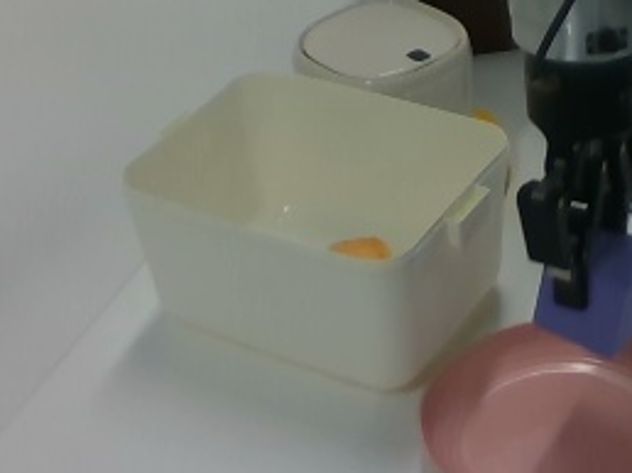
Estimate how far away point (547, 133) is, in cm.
89.4
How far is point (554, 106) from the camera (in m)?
0.880
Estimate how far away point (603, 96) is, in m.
0.869
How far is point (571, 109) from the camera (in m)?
0.875
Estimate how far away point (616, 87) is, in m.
0.869
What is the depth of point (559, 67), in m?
0.884
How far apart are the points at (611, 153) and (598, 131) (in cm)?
5.3
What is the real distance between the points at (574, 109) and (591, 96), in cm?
1.3
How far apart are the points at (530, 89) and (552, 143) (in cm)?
3.5
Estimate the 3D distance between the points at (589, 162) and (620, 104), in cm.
4.8
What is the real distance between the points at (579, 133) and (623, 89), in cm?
3.7
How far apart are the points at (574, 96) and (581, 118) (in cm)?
1.5
